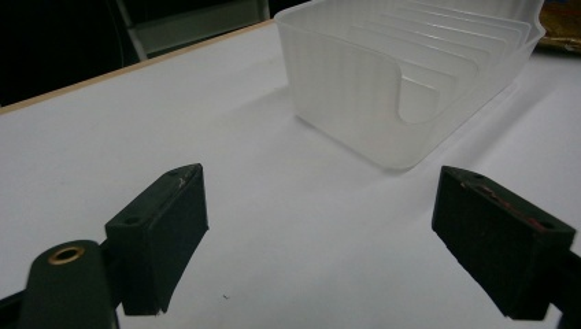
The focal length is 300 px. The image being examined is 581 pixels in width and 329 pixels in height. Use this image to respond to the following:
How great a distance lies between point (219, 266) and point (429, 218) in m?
0.142

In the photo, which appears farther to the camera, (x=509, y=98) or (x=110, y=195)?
(x=509, y=98)

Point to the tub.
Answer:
(403, 82)

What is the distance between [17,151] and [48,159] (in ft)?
0.141

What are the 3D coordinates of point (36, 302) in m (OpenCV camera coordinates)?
(-0.043, 0.023, 0.050)

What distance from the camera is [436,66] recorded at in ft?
1.005

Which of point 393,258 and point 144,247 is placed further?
point 393,258

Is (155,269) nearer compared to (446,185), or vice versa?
(155,269)

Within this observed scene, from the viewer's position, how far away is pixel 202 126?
0.293 meters

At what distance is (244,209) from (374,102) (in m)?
0.119

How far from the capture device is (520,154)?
238 mm

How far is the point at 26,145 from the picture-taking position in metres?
0.290

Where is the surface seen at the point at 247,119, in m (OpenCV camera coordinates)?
(-0.043, -0.045, 0.296)

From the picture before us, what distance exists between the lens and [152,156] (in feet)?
0.870

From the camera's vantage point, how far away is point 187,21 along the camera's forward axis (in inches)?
65.54

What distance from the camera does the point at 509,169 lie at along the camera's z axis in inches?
8.93

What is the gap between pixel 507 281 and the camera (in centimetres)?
7.2

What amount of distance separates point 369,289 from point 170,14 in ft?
6.070
